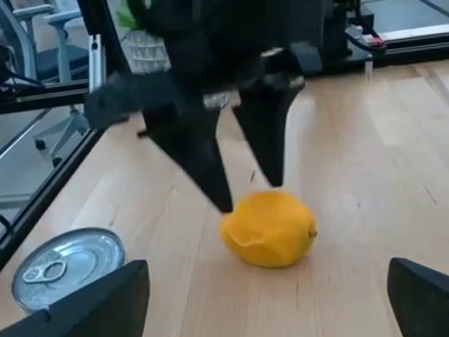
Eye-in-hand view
Which side of the frame should the arm head for if it wants to avoid the can near (80,255): left or right?
A) right B) left
Answer: A)
Someone behind the camera is looking at the yellow fruit near (269,233). Which way should they turn their head to see the can near (80,255), left or right?
A) right B) left
Answer: B)
